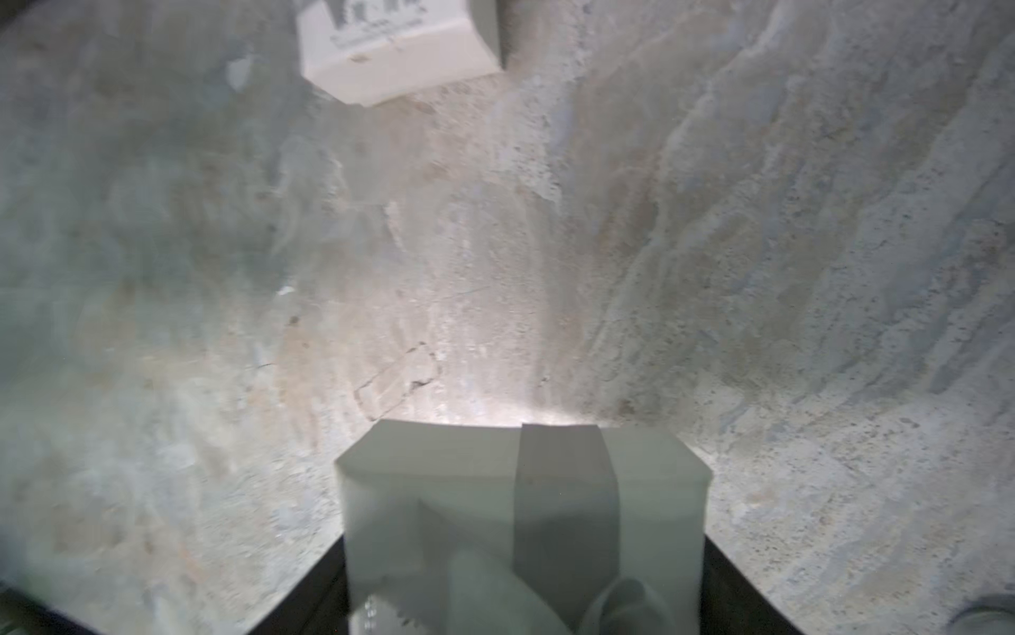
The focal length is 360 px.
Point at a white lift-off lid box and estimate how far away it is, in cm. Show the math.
Location: (389, 49)
Endpoints: (301, 52), (499, 52)
Size in the image = 499 − 301 = 198 px
True size ≈ 8.0 cm
Depth = focal length × true size ÷ size in the image = 360 × 8.0 ÷ 198 = 14.5 cm
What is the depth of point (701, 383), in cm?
14.8
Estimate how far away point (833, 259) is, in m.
0.131
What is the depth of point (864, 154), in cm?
12.6
